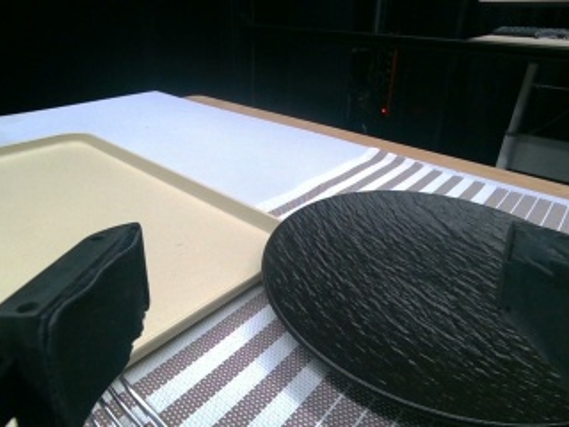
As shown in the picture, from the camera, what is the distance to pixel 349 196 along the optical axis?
320 millimetres

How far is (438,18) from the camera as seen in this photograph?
131.9 cm

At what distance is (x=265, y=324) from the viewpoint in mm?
223

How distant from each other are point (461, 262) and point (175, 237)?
8.14 inches

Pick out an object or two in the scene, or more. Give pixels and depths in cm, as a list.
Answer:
- tray (43, 205): 33.8 cm
- plate (416, 294): 23.2 cm

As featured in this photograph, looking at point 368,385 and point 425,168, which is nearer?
point 368,385

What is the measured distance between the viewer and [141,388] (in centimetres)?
18.2

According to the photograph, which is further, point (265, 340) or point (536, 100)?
point (536, 100)

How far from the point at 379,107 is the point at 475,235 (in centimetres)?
177.8

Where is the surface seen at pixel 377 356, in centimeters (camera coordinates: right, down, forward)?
(4.4, 6.8, 18.3)

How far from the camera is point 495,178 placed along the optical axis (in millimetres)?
425

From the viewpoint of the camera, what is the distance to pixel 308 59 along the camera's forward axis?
60.61 inches

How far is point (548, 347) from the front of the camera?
7.0 cm

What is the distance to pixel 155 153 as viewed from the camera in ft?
1.520

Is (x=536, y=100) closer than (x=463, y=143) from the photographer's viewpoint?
Yes

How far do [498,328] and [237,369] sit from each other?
0.140 metres

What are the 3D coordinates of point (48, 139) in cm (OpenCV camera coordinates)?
(-28.7, -9.0, 46.9)

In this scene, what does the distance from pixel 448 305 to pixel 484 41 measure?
45.36 inches
